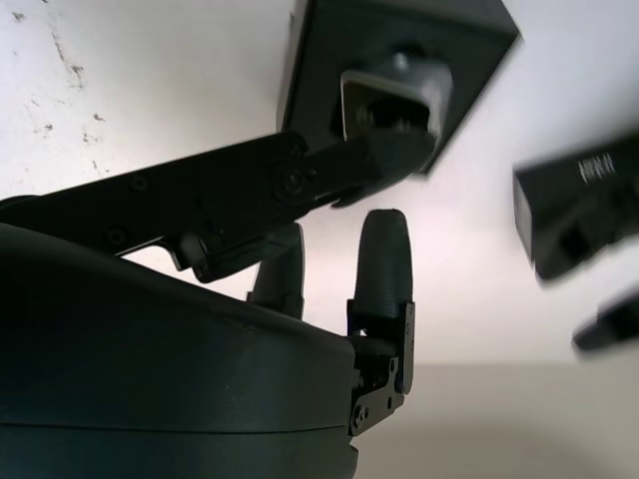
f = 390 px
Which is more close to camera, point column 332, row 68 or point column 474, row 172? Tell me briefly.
Point column 332, row 68.
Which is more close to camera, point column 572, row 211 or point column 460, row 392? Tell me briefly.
Point column 572, row 211.
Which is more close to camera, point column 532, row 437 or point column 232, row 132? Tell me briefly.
Point column 232, row 132.
